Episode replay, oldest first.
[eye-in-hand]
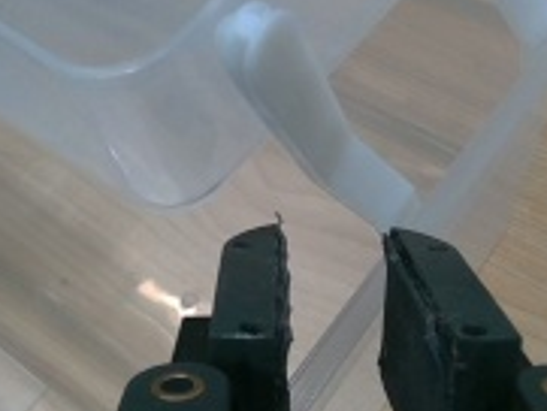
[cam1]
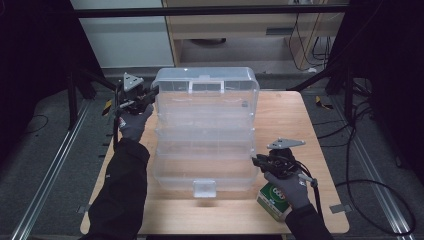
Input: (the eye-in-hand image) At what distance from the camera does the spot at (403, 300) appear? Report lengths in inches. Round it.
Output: 4
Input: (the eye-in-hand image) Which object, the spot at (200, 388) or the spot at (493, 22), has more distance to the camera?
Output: spot at (493, 22)
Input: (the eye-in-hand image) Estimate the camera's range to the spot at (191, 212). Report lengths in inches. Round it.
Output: 10
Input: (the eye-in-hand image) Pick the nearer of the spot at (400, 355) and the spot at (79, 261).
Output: spot at (400, 355)
